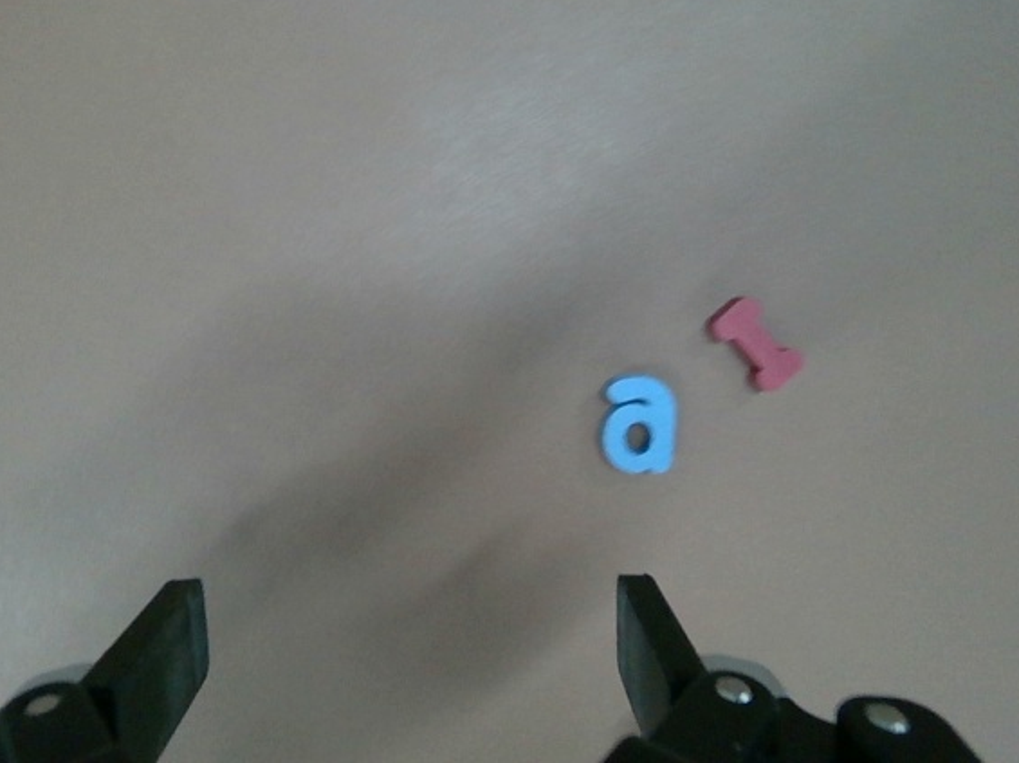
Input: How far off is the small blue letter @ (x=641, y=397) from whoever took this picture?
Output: Approximately 0.235 m.
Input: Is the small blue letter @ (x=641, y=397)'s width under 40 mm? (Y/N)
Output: Y.
